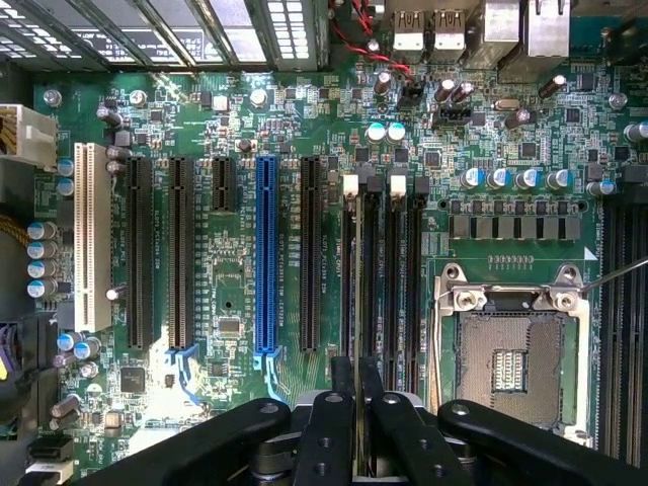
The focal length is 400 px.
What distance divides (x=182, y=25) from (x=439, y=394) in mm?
217

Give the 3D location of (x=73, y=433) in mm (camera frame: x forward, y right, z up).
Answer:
(195, -124, -92)

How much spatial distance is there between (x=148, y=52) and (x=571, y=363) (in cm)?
24.6

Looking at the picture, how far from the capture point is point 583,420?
18.9cm

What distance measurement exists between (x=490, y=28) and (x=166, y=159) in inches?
6.08

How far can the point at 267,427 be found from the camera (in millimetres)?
94

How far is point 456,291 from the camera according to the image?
187 millimetres

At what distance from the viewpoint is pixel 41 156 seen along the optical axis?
181 mm

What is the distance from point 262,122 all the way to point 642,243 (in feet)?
0.62

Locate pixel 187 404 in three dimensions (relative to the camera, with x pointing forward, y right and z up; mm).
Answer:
(194, -66, -77)

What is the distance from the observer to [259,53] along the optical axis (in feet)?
0.58

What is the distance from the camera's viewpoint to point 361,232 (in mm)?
186

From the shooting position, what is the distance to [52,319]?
7.43 inches

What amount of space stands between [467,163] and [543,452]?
13.7 centimetres

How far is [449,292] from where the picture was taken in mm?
189

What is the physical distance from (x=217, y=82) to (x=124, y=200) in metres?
0.07

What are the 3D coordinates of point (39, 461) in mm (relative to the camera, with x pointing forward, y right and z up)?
(190, -136, -103)

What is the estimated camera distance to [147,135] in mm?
191
